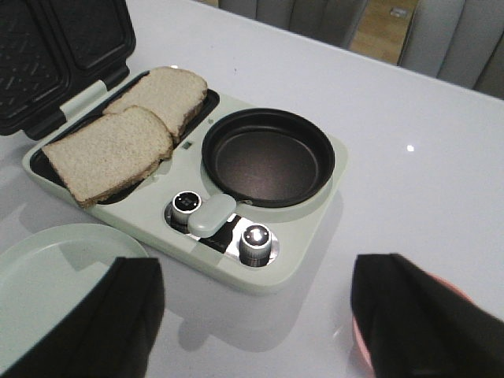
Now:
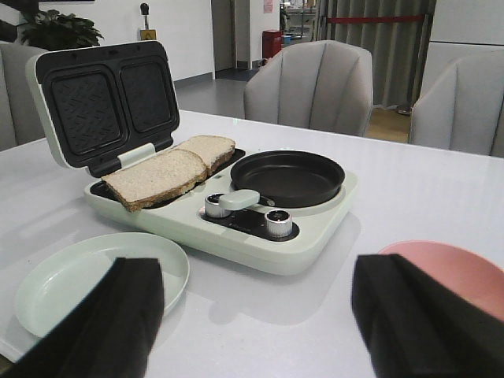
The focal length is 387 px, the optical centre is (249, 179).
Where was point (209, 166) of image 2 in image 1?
[175, 133]
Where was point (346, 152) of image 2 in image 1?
[333, 82]
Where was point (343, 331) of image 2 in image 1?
[314, 360]
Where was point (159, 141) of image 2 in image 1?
[111, 75]
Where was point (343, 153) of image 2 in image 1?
[330, 83]
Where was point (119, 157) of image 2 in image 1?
[61, 108]
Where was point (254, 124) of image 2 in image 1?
[228, 18]
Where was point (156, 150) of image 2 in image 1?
[108, 88]
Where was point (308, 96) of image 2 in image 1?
out of view
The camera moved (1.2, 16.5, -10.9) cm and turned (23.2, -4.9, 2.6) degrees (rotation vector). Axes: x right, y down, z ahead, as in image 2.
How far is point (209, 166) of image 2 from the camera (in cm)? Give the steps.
In image 1: (175, 133)
Lens distortion: small
Without the rotation = (175, 133) rotated by (-23.2, 4.9, -2.6) degrees = (209, 295)
Shift in y = 295 − 166 = 129 px
Pixels from centre = 295 − 179 = 116 px
Depth = (focal length × move down − pixels from centre × move ahead) ÷ shift = (387 × 16.5 − 116 × (-10.9)) ÷ 129 = (6385.5 − (-1264.4)) ÷ 129 = 7649.9 ÷ 129 = 59.3 cm
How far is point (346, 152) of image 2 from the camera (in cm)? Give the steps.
In image 1: (333, 82)
Lens distortion: small
Without the rotation = (333, 82) rotated by (-23.2, 4.9, -2.6) degrees = (366, 236)
Shift in y = 236 − 152 = 84 px
Pixels from centre = 236 − 179 = 57 px
Depth = (focal length × move down − pixels from centre × move ahead) ÷ shift = (387 × 16.5 − 57 × (-10.9)) ÷ 84 = (6385.5 − (-621.3)) ÷ 84 = 7006.8 ÷ 84 = 83.4 cm
